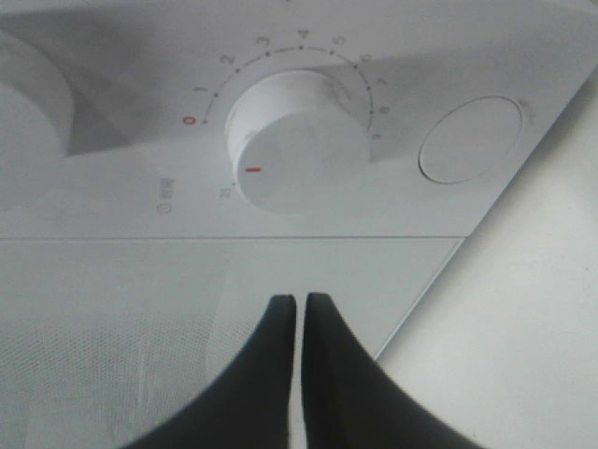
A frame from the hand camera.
range to the surface at (498, 273) ... 20.5 centimetres
lens-to-timer knob seen at (293, 140) distance ... 11.7 centimetres
farther of the surface at (333, 131) and the round button seen at (470, 138) ... the round button seen at (470, 138)
